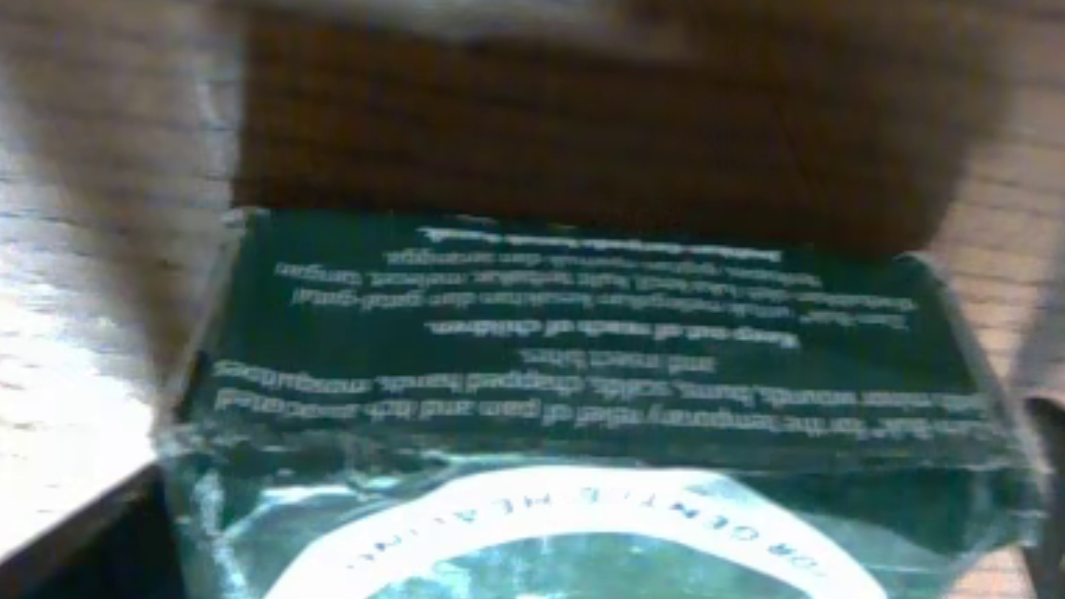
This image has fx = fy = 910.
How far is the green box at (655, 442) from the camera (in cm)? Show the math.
Actual span: about 6.1 cm
Edges: (165, 442), (1035, 442)
Apparent span = 1035 - 165 = 870 px
Depth = focal length * actual span / apparent span = 910 * 6.1 / 870 = 6.4 cm
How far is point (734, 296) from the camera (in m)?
0.073
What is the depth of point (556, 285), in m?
0.071
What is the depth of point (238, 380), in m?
0.061
